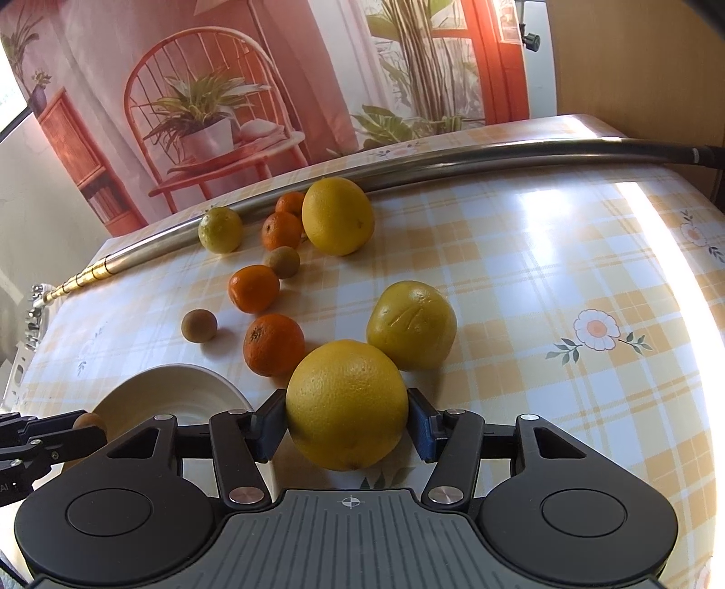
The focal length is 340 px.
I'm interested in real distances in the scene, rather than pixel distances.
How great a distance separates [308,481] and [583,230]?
0.840ft

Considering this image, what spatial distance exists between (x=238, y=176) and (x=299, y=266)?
1.983 ft

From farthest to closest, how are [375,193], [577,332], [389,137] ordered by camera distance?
[389,137] > [375,193] > [577,332]

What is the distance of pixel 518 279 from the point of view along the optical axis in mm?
202

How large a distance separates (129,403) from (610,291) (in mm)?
343

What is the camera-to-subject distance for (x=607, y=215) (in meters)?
0.210

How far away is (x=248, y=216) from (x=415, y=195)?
17.2 cm

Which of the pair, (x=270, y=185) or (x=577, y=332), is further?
(x=270, y=185)

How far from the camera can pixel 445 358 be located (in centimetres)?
16.9

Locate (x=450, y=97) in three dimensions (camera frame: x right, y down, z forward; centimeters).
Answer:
(20.5, -44.0, 55.4)

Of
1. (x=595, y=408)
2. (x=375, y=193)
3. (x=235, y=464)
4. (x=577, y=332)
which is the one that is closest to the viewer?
(x=235, y=464)

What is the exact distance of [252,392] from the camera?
0.687 ft

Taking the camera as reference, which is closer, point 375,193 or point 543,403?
point 543,403

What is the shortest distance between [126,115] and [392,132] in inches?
25.70

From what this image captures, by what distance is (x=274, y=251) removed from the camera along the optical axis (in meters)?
0.261

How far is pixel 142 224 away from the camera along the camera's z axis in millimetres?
860

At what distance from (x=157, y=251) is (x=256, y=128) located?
43.6 centimetres

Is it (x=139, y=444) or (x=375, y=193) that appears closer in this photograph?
(x=139, y=444)

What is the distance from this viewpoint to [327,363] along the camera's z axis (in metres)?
0.119

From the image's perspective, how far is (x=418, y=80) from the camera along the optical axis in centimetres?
54.2

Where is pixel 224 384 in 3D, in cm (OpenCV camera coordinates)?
(-7.0, 3.8, 18.2)

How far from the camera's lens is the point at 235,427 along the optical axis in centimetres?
8.9

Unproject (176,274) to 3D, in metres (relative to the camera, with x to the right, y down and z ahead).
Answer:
(-0.189, -0.047, 0.339)
